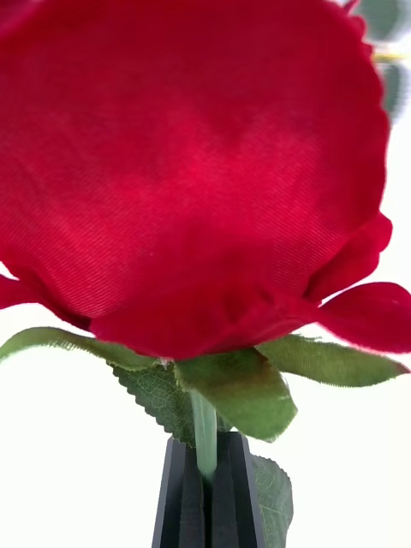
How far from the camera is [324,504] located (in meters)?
0.194

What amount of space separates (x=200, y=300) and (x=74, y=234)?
3.2 centimetres

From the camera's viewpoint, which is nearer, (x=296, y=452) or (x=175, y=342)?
(x=175, y=342)

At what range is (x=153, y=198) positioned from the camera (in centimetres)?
7.3

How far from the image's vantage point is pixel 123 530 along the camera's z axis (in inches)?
7.22

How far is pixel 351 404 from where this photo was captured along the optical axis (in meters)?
0.193

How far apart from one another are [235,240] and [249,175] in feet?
0.049

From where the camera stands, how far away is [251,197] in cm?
7.7

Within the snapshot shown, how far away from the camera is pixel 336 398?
0.192 metres

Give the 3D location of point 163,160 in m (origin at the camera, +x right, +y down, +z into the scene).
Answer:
(-0.008, -0.025, 0.074)

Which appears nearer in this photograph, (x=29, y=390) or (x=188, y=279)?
(x=188, y=279)

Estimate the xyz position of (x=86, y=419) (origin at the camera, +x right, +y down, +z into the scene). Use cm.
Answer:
(-6.1, 7.7, 18.0)

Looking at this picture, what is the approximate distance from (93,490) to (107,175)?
0.591ft

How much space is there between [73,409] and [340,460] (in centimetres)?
15.5

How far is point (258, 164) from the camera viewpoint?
77 millimetres

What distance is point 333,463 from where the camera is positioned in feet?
0.636

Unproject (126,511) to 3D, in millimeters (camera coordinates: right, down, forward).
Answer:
(-41, 130, 183)

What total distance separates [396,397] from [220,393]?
0.548 ft

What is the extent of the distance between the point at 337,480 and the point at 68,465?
15.3 centimetres

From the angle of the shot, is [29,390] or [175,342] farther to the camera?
[29,390]

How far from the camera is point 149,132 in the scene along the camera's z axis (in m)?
0.073
